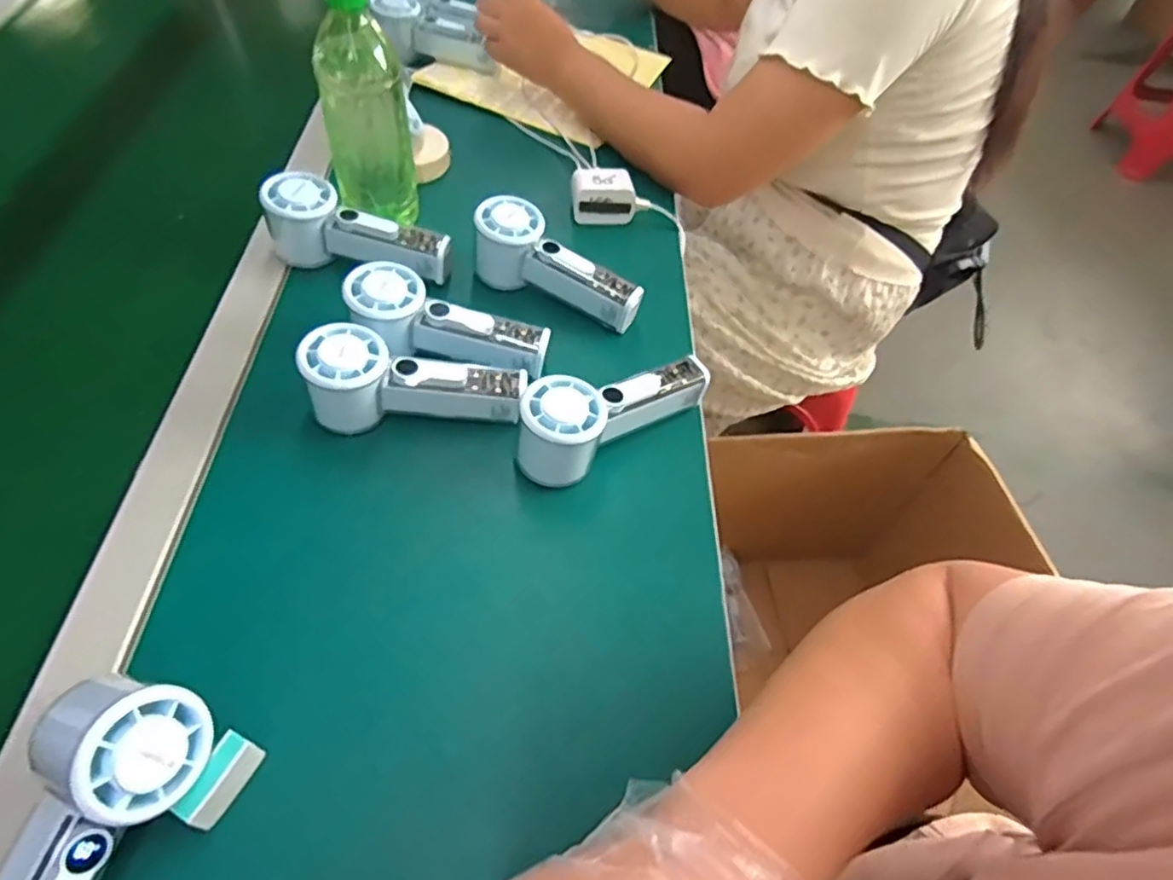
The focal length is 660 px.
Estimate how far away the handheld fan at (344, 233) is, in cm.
56.1
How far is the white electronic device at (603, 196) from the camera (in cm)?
64.9
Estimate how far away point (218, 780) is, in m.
0.322
